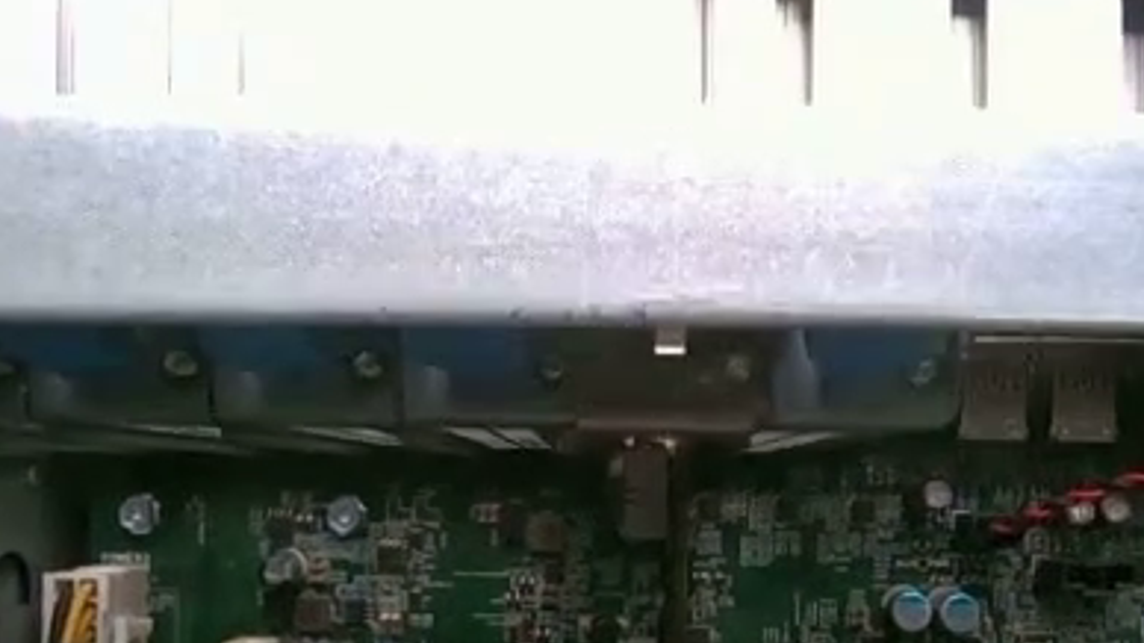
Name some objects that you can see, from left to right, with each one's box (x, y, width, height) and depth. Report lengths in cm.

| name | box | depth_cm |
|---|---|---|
| blue capacitor | [885, 584, 50, 50] | 23.1 |
| blue capacitor | [932, 587, 53, 50] | 23.2 |

